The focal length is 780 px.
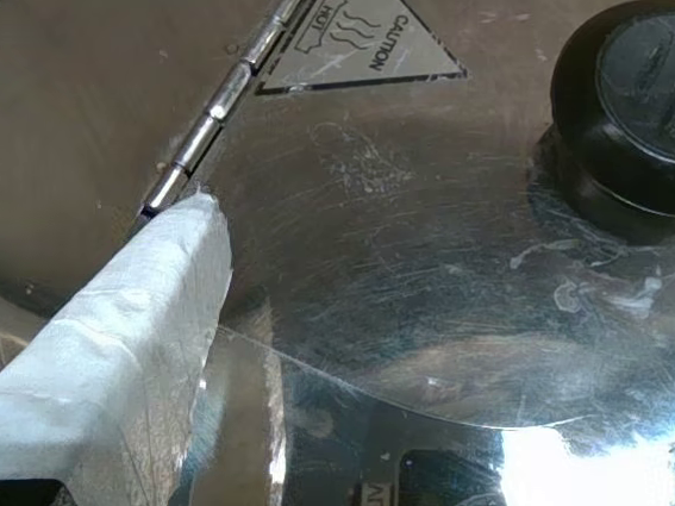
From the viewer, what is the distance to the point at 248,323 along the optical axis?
13.9 cm

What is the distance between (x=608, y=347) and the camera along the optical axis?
0.425 ft

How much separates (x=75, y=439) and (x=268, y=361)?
0.05m

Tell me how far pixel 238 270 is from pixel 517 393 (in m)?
0.05

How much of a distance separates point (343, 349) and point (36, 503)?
64 millimetres

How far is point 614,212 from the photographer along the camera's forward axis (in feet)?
0.43

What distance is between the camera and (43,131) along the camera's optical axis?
15.9 centimetres

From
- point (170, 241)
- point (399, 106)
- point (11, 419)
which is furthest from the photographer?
point (399, 106)

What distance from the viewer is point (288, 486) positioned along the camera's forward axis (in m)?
0.13

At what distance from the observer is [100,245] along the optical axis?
14.8cm

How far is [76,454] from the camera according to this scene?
0.281ft

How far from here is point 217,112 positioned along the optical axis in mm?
155

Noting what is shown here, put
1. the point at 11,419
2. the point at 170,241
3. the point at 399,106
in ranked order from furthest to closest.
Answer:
1. the point at 399,106
2. the point at 170,241
3. the point at 11,419

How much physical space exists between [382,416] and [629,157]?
2.33 inches

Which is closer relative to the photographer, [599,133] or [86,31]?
[599,133]

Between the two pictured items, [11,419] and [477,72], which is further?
[477,72]

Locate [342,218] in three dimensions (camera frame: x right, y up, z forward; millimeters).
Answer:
(1, 6, 144)

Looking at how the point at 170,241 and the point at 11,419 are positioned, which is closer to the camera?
the point at 11,419

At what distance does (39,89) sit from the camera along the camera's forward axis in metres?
0.16

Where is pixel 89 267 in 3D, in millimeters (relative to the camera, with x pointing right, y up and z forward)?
(-44, -3, 147)

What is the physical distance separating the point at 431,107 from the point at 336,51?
23 mm

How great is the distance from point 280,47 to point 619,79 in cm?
6.9

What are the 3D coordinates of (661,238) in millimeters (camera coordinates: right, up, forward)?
(59, 3, 134)
